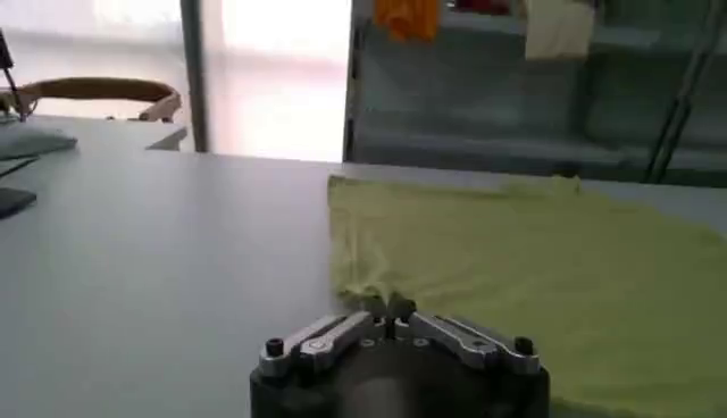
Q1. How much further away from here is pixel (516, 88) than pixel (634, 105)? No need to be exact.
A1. Estimated 0.2 m.

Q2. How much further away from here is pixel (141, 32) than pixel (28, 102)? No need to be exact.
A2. Estimated 0.2 m.

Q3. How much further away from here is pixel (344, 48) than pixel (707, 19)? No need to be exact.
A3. Estimated 0.6 m.

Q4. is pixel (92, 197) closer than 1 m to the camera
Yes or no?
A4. yes

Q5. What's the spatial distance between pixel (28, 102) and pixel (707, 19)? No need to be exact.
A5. Approximately 2.2 m.

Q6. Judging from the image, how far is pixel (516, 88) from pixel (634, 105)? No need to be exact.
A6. Somewhere around 0.4 m.

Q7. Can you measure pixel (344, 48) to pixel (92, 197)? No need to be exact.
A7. They're about 1.4 m apart.

